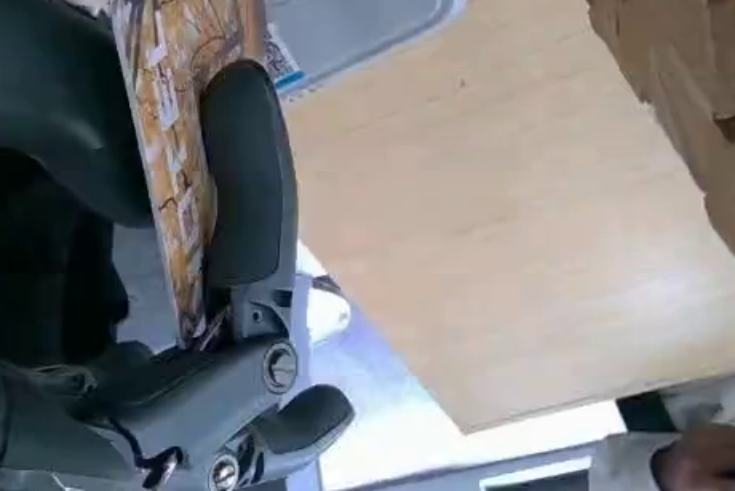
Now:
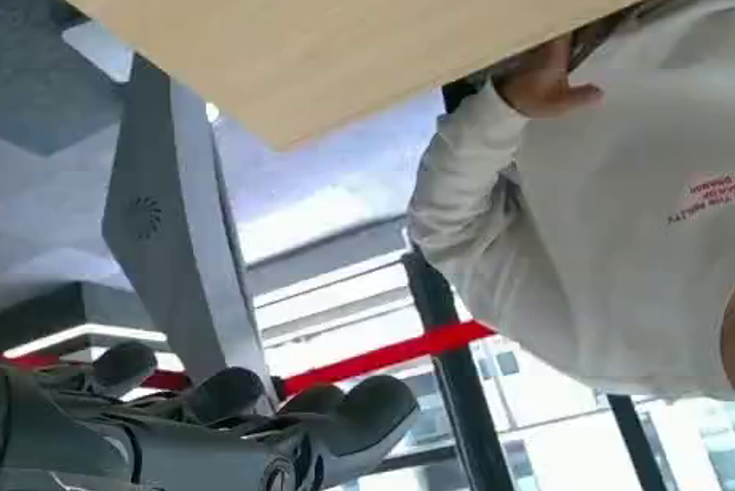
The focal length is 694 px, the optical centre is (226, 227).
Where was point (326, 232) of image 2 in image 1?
[397, 473]
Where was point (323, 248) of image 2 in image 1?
[391, 490]
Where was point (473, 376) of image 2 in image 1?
out of view
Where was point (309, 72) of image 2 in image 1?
[539, 357]
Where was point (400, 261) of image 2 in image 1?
out of view
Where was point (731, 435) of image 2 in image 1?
out of view
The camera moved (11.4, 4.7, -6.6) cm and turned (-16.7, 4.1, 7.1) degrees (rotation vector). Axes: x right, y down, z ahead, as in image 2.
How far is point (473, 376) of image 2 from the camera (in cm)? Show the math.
Same point in image 1: out of view, so can't triangulate
Depth ≈ 318.9 cm
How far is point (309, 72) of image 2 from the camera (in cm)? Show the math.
Same point in image 1: (539, 357)
Lens distortion: small
Without the rotation = (539, 357) rotated by (16.7, -4.1, -7.1) degrees = (481, 117)
Shift in x = 481 - 309 = 172 px
Pixels from centre = 481 - 226 = 255 px
Depth = (focal length · move right - pixels from centre · move ahead) / shift = (694 · 11.4 - 255 · (-6.6)) / 172 = (7911.6 - (-1683)) / 172 = 9594.6 / 172 = 55.8 cm
